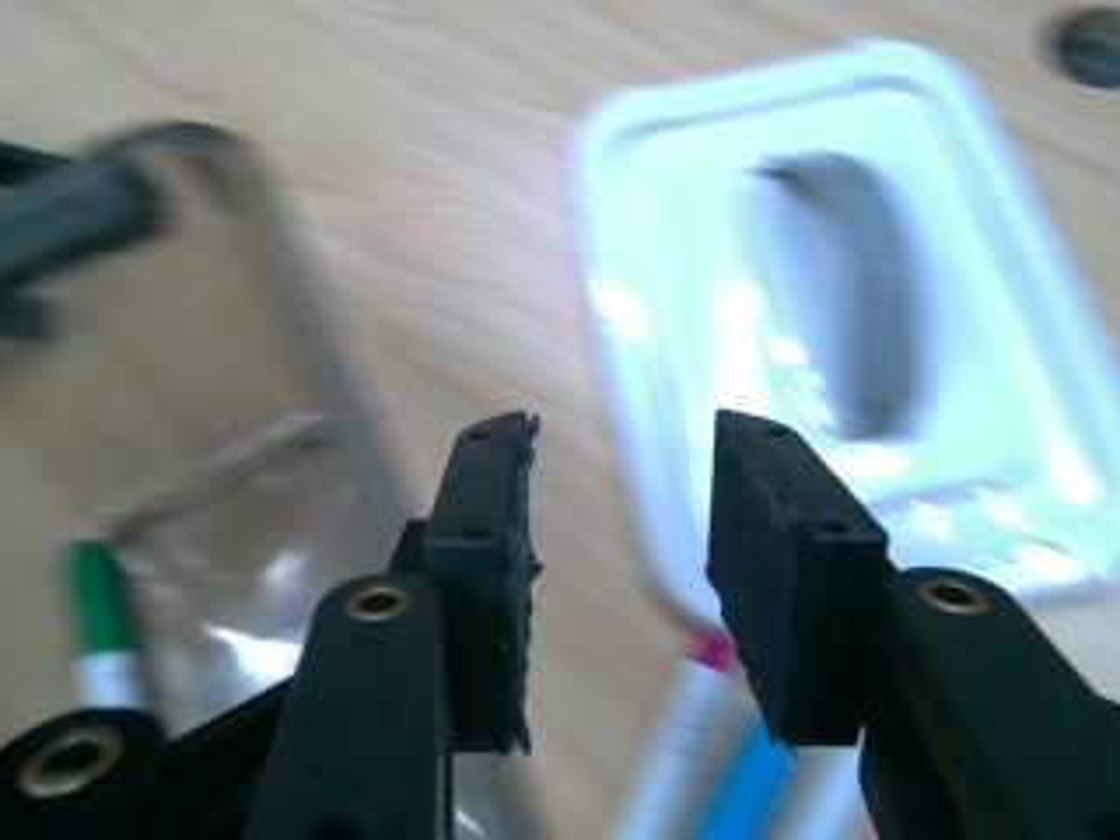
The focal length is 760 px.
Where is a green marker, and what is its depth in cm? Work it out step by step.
Pixel: (110, 663)
Edges: (77, 629), (132, 623)
Size in the image = √((132 - 77)² + (629 - 623)²) = 55 px
True size ≈ 1.8 cm
Distance = focal length · true size / size in the image = 760 · 1.8 / 55 = 24.9 cm
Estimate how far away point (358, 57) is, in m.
0.384
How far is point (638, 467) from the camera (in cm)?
26.6
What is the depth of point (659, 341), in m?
0.288
